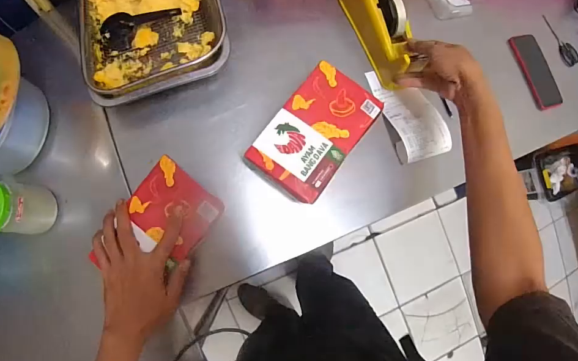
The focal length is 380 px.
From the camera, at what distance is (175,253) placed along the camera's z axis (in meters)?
0.464

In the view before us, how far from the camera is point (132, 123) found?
561 mm

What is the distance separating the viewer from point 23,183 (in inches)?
19.91

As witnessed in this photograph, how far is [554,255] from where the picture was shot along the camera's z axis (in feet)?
4.800

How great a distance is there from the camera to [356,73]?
0.630 m

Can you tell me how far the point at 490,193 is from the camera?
35.9 cm

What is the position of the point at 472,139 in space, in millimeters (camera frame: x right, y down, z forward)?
(208, -53, 396)

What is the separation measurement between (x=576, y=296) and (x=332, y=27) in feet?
5.547

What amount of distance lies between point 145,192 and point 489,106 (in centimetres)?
43.7

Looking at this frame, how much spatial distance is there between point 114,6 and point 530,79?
0.745 m

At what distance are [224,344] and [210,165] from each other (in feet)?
3.411

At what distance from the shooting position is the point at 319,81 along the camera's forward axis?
1.675 feet

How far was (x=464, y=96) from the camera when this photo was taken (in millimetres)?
413

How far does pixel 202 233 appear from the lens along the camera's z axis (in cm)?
47.8

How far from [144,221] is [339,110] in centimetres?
29.6

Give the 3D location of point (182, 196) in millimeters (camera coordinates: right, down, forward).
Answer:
(-138, 18, 476)

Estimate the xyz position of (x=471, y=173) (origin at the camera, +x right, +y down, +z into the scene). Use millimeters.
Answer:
(205, -13, 393)
